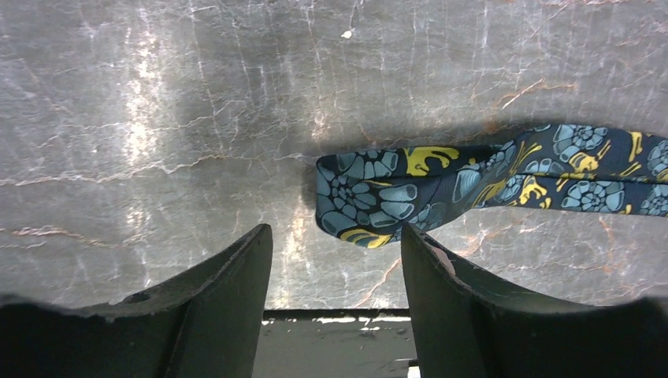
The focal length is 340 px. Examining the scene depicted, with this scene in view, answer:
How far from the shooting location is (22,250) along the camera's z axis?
0.153 m

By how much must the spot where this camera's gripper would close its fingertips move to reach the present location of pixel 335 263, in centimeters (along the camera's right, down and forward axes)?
(-0.1, 2.6, 6.0)

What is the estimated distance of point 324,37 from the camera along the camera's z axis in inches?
6.39

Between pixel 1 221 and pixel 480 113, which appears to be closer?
pixel 1 221

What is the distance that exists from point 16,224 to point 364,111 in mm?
169

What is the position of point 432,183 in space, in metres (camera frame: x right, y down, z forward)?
(0.041, -0.003, 0.151)

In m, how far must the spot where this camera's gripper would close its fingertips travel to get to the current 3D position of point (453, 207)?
0.060

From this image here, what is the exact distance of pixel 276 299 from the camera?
205 millimetres

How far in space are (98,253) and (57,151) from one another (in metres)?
0.051

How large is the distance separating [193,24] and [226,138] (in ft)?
0.166

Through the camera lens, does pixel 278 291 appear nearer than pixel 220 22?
No

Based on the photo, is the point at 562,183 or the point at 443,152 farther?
the point at 562,183

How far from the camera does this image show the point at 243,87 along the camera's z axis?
0.520ft

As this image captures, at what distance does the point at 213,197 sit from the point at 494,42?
17.6cm

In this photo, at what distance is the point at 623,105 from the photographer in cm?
24.1

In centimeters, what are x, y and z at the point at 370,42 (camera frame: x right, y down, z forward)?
(1.6, -7.4, 17.0)

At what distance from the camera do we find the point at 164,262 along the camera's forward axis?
0.576ft

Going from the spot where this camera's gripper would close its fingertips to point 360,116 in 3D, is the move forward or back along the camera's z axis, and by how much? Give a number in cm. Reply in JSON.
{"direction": "forward", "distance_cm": 3.2}

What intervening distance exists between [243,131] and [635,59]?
0.263 metres

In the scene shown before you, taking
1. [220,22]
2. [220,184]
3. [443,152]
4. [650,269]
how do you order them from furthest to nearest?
1. [650,269]
2. [443,152]
3. [220,184]
4. [220,22]

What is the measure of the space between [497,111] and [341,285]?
0.146 meters

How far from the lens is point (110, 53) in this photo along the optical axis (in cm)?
13.8

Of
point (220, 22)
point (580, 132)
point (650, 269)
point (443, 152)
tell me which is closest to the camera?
point (220, 22)

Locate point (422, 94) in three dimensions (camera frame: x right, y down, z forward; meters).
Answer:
(0.046, -0.053, 0.189)

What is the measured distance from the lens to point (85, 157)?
0.486 feet

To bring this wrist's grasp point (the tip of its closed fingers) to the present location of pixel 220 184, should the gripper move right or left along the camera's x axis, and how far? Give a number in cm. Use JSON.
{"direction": "left", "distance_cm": 5.8}

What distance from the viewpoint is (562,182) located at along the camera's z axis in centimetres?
23.6
